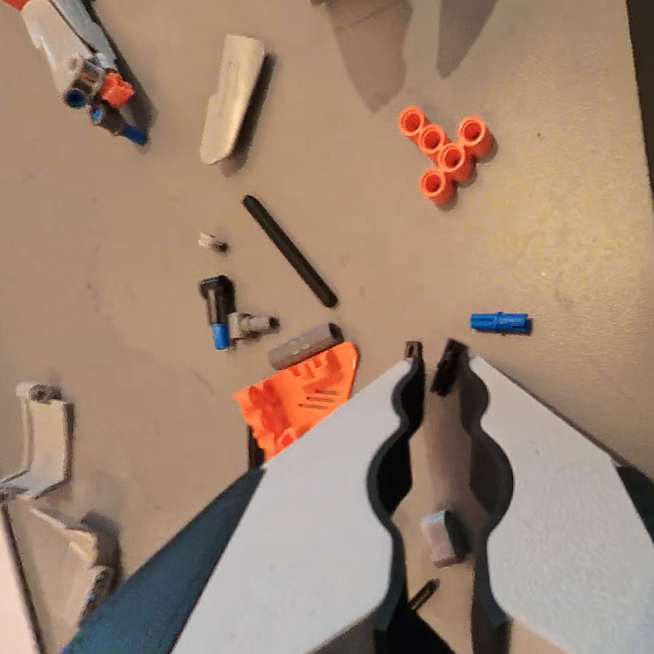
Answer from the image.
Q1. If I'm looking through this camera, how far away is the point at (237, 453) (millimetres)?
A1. The camera is 192 mm from the point at (237, 453).

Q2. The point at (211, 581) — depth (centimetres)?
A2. It's about 7.4 cm away.

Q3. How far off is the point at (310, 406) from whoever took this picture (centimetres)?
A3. I'd estimate 17.4 cm.

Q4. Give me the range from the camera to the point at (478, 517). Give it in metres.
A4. Depth: 0.142 m.

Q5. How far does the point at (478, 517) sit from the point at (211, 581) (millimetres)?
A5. ~91 mm

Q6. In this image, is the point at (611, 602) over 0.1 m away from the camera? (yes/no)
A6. no

